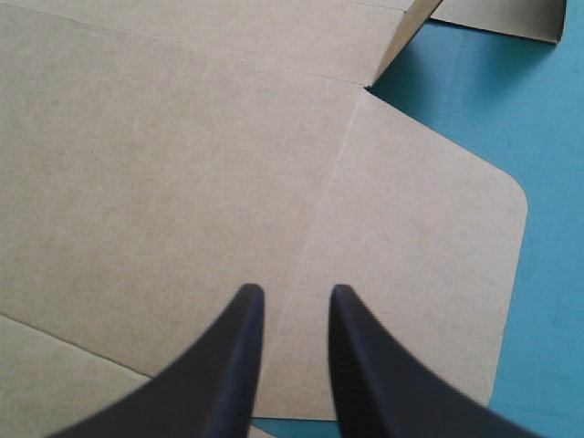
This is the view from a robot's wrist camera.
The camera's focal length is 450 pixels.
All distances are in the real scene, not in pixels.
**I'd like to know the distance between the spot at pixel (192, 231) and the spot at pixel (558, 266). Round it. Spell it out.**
Nineteen centimetres.

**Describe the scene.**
A piece of brown cardboard with creases and flaps, like an unfolded box, lies on a blue surface. One flap near the top stands up, and two dark, blurry gripper fingers reach in from the bottom.

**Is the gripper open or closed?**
The gripper is open, with a gap between its two dark fingers.

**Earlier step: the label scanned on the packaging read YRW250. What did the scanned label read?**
YRW250

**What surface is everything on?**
It is on a plain blue surface.

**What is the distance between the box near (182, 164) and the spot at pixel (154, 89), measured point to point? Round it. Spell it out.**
Six centimetres.

